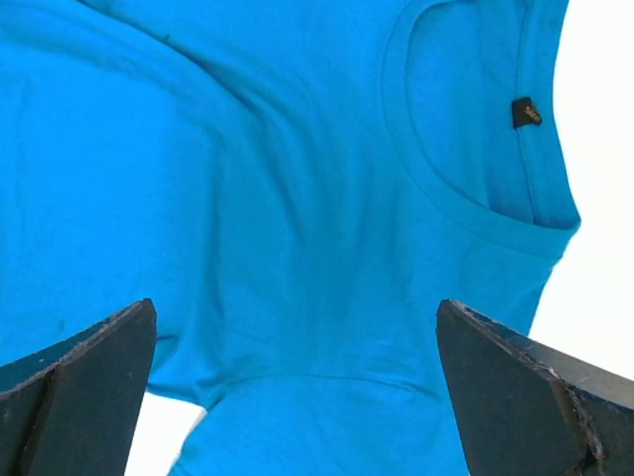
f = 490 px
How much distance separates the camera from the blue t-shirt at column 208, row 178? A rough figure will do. Close to 13 inches.
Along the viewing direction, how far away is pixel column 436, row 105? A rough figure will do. About 12 inches from the camera.
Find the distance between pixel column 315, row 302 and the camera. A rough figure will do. I'd say 13 inches.
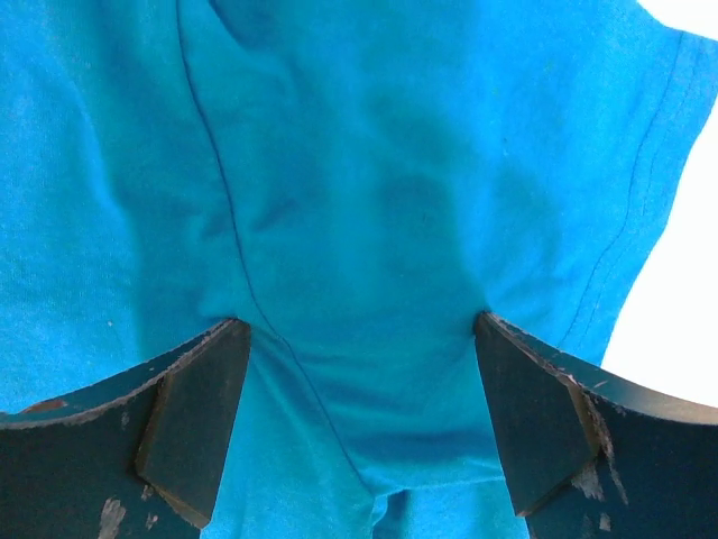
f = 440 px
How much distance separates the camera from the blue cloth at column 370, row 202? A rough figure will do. Close to 5 inches.
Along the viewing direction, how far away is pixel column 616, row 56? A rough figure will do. About 5 inches from the camera.
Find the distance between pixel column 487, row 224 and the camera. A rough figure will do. I'd say 6 inches.
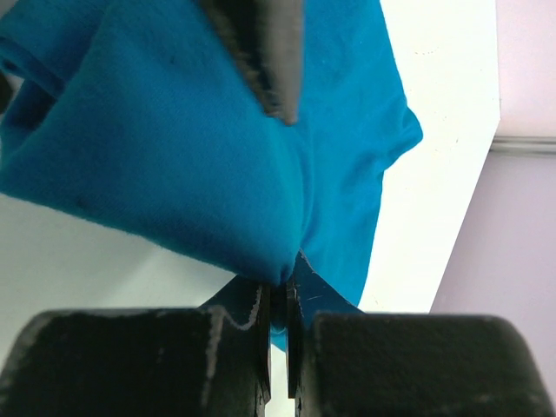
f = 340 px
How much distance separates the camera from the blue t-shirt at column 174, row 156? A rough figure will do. Close to 4 inches.
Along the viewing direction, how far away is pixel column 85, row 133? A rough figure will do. About 4 inches from the camera.
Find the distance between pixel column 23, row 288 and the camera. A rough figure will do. I'd say 5 inches.
